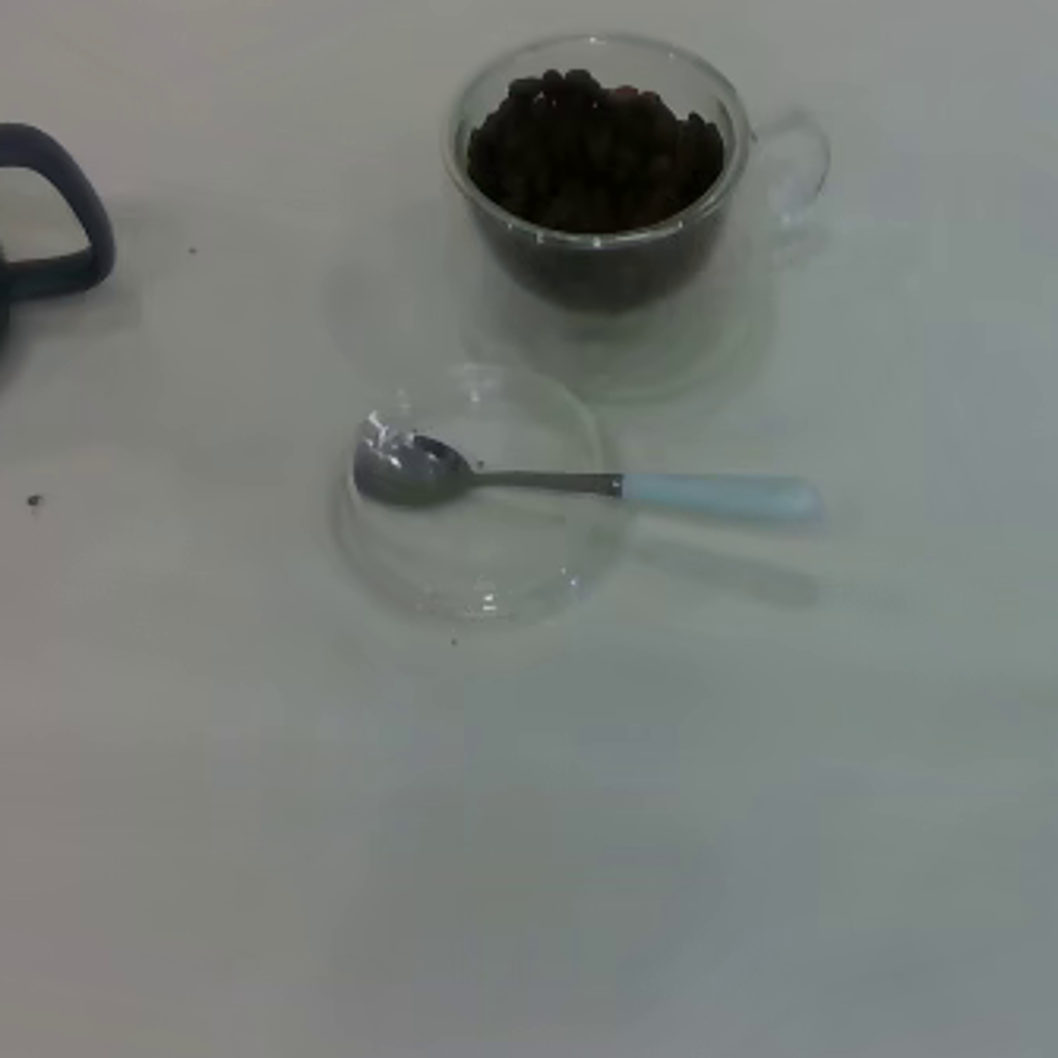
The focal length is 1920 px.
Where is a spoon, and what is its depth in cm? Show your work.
Pixel: (399, 468)
Edge pixels: (354, 468), (812, 487)
Size in pixels = sqrt((812 - 354)^2 + (487 - 468)^2) = 458 px
Actual size ≈ 13.6 cm
Distance = focal length * actual size / size in pixels = 1920 * 13.6 / 458 = 57.0 cm
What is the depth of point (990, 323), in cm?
61.4
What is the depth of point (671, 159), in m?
0.569
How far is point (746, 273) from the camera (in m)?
0.621
